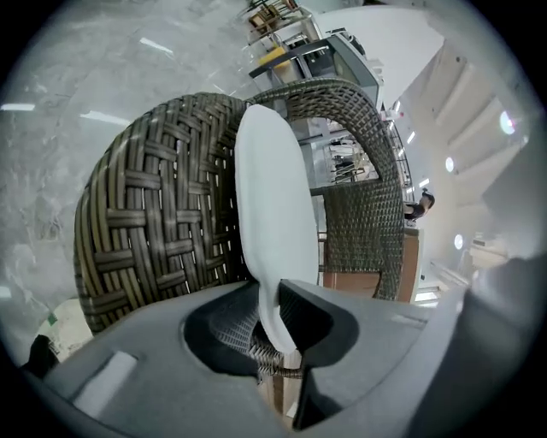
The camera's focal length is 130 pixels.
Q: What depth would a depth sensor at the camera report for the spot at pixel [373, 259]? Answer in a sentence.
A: In camera coordinates, the spot at pixel [373, 259] has a depth of 33.3 cm.
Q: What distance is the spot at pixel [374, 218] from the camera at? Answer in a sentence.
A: Along the camera's viewing axis, the spot at pixel [374, 218] is 33.5 cm out.
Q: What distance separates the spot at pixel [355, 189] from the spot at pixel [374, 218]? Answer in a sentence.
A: Measured point to point, the spot at pixel [355, 189] and the spot at pixel [374, 218] are 11.2 cm apart.
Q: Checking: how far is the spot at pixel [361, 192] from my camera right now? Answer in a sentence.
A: Looking through the camera, the spot at pixel [361, 192] is about 33.0 cm away.
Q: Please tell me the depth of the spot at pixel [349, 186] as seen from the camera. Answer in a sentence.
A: In camera coordinates, the spot at pixel [349, 186] has a depth of 33.5 cm.
